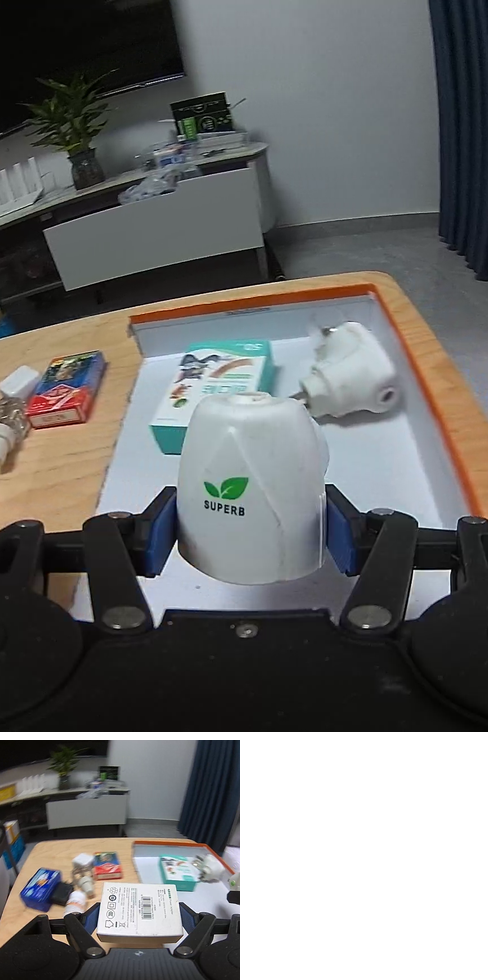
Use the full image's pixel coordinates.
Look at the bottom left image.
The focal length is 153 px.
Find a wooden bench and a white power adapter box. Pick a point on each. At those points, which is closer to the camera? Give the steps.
Wooden bench: pixel (55, 851), depth: about 38.7 cm
White power adapter box: pixel (140, 911), depth: about 12.8 cm
Depths: 12.8 < 38.7
Answer: white power adapter box
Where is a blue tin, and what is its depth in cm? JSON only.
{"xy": [40, 886], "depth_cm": 23.4}
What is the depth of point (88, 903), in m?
0.265
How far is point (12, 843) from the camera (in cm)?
81.5
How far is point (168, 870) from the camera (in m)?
0.324
